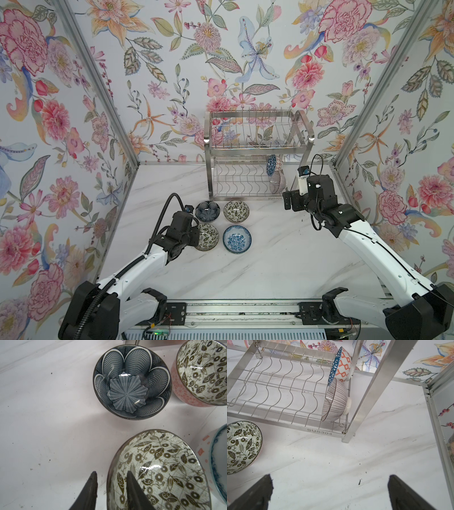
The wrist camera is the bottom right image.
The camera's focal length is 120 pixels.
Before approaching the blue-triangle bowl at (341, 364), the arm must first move 3.7 cm right and 5.3 cm up.
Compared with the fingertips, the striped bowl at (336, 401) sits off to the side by 2.0 cm right.
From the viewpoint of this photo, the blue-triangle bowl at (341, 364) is 32.3 cm away.
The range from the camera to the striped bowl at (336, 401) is 26.8 cm.
